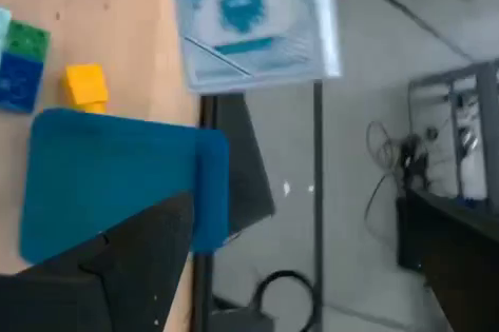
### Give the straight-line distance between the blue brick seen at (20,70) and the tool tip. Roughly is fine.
Approx. 31 cm.

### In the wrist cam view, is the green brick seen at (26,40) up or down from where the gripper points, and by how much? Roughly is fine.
Up by 4 cm.

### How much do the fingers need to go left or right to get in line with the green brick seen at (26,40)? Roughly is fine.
Left by 23 cm.

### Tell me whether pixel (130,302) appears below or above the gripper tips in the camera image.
Below.

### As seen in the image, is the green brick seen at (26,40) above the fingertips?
Yes.

